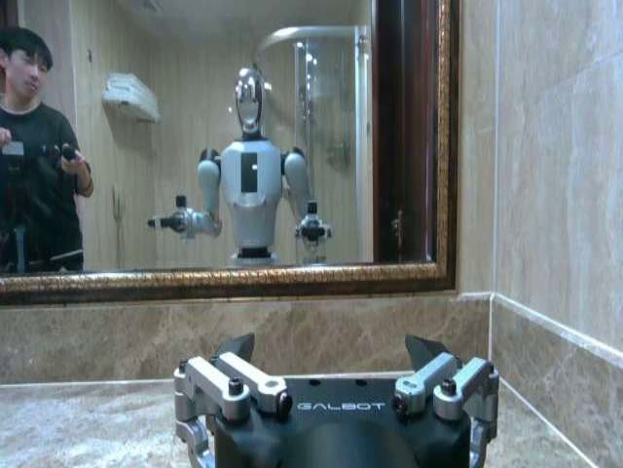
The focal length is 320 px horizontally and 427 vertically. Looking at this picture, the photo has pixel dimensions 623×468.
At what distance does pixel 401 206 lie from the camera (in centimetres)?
161.2

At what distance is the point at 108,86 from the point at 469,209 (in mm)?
2476

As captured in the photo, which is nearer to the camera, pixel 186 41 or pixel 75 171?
pixel 75 171

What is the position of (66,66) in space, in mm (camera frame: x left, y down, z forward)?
(1515, -792, 1919)

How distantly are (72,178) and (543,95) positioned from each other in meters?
1.884

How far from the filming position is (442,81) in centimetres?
61.7

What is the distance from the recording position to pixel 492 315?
25.62 inches

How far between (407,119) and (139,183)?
214.8 cm

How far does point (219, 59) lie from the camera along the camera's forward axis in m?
2.699

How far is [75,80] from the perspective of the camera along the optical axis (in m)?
1.945

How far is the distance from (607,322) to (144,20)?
3.177 m

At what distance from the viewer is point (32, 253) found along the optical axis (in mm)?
1429

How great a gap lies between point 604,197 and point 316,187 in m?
2.292

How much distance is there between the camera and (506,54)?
2.054 ft

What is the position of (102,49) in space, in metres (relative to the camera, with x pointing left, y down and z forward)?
(1.475, -0.994, 2.185)

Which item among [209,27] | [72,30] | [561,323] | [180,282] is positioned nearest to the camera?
[561,323]

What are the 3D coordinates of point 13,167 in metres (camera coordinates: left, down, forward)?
(1.327, -0.240, 1.385)

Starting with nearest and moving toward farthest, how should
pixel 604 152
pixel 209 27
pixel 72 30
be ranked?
pixel 604 152, pixel 72 30, pixel 209 27

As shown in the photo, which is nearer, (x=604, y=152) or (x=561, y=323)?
(x=604, y=152)

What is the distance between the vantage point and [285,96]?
2.666 m

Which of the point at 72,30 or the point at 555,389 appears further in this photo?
the point at 72,30

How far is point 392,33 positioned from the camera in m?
1.607

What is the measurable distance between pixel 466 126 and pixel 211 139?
239.7 centimetres
